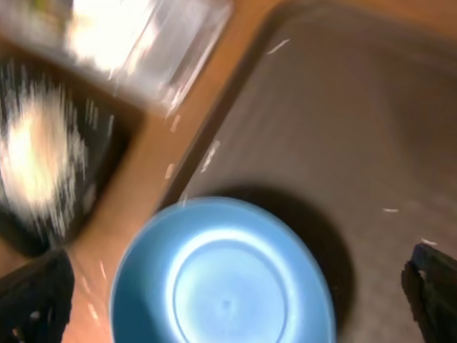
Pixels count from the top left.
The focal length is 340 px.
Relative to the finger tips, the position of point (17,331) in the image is lower.
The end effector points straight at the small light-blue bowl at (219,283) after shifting 1.6cm to the left and 19.0cm down.
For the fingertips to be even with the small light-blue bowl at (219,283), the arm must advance 18.4cm.
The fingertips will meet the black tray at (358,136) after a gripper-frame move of 11.8cm to the right, 5.0cm down and 23.2cm forward.
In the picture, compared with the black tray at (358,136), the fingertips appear lower.
